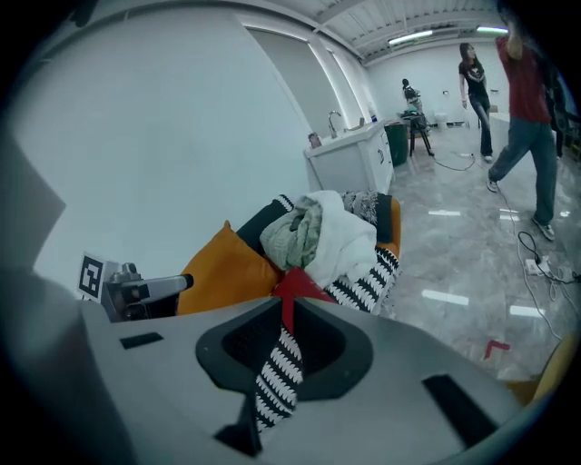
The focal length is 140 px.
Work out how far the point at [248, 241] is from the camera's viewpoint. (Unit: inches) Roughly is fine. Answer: Close to 28 inches.
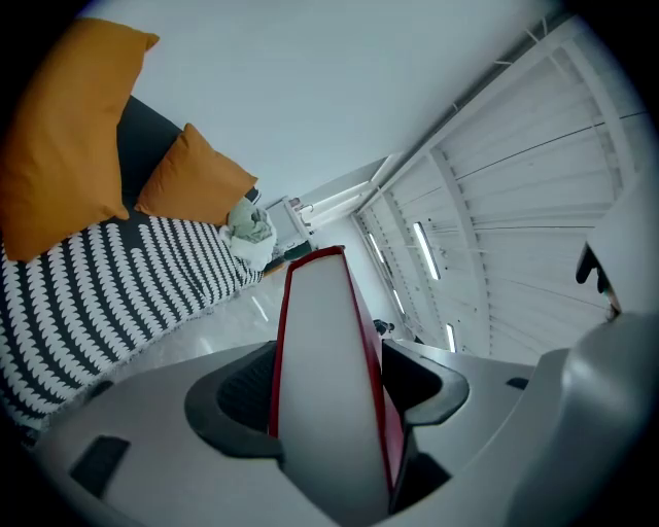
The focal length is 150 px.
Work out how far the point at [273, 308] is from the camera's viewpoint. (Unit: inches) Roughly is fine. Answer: Close to 73 inches.
